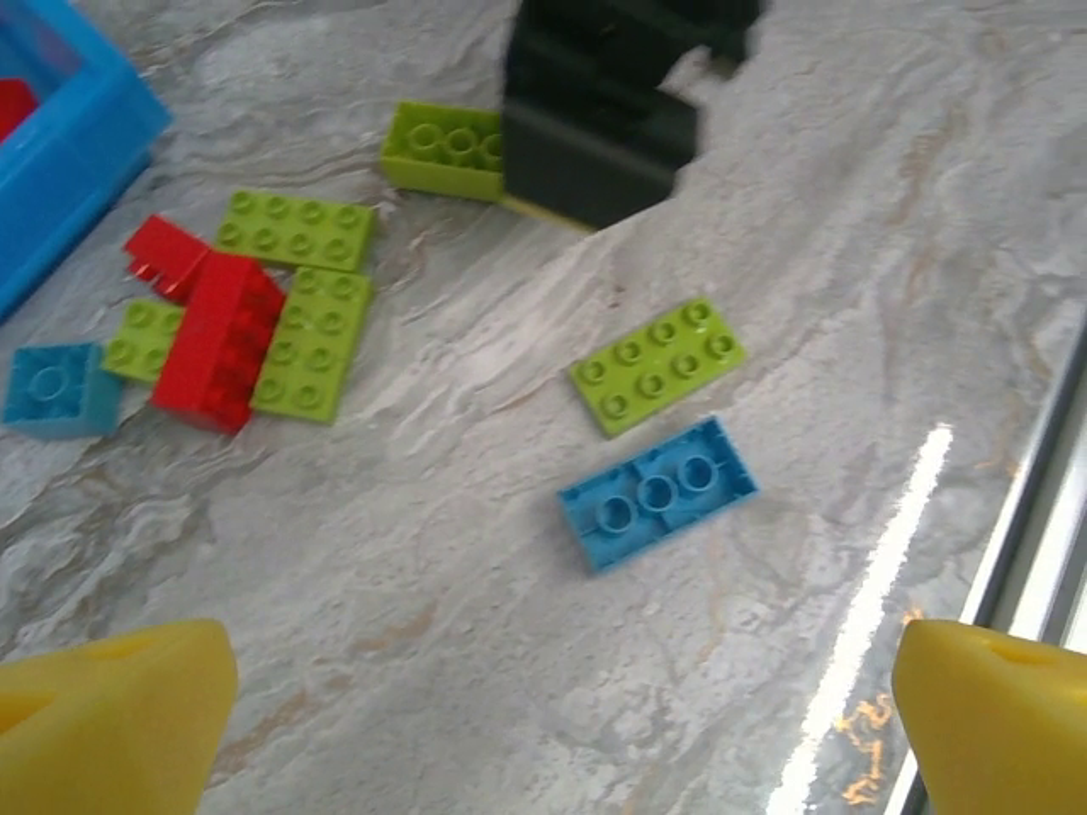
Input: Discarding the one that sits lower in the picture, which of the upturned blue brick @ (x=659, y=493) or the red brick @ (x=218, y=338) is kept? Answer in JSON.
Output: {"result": "the red brick"}
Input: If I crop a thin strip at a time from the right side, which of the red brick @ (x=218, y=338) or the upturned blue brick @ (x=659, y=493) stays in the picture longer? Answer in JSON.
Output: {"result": "the red brick"}
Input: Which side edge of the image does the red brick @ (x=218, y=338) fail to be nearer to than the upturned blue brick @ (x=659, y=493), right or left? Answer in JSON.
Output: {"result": "right"}
